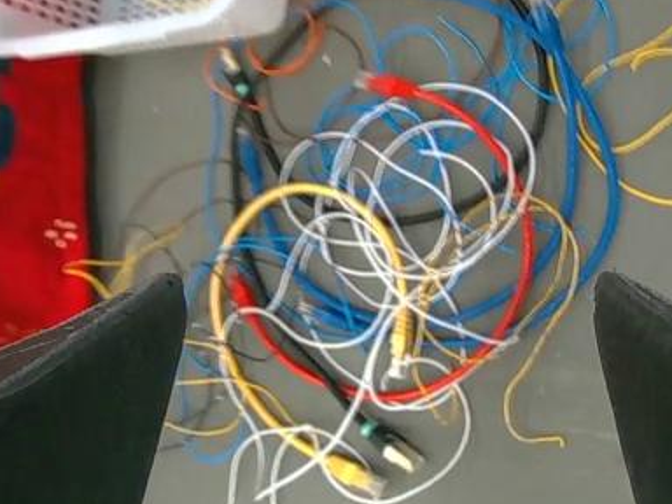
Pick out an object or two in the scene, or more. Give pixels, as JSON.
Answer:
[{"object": "cables", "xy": [406, 224]}]

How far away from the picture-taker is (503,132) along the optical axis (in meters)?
0.441

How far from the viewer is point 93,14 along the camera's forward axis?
0.617 m

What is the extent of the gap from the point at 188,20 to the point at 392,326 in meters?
0.242

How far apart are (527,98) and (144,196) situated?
328 mm

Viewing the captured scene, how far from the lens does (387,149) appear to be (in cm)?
47.5

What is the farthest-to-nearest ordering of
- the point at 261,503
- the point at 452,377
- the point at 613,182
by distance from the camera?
the point at 261,503 > the point at 452,377 > the point at 613,182

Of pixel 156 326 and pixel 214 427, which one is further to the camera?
pixel 214 427

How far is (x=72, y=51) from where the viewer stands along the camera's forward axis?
1.651 ft

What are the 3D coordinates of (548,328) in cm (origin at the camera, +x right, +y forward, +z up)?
(12.8, 40.6, -4.6)

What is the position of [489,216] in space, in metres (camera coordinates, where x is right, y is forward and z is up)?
(0.100, 0.439, 0.023)

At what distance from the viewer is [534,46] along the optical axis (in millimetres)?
432

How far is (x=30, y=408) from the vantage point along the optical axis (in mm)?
92

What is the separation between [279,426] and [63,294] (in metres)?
0.214

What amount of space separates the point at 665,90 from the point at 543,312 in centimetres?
15.5

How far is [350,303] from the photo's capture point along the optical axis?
1.581 ft

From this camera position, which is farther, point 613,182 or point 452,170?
point 452,170

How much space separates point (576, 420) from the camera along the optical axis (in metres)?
0.401
